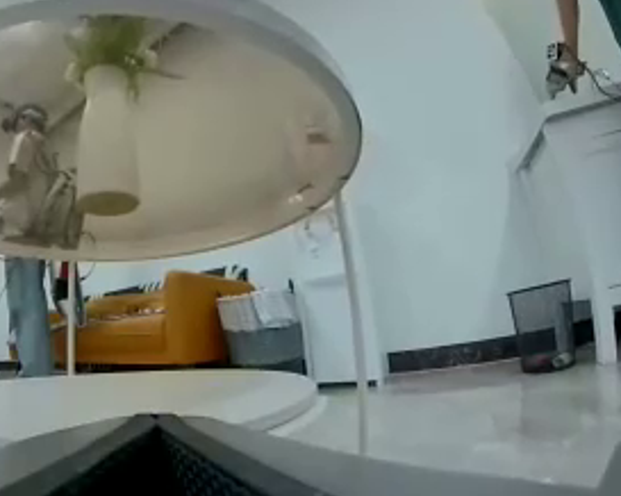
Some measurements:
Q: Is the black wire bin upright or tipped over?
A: Upright
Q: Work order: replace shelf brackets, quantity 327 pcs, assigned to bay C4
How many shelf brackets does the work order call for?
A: 327 pcs
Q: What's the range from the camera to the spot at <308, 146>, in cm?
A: 33 centimeters
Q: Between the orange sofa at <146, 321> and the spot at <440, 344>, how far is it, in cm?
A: 133 centimeters
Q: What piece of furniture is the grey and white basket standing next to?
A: The orange sofa
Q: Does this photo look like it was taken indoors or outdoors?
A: Indoors
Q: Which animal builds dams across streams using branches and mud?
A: The beaver
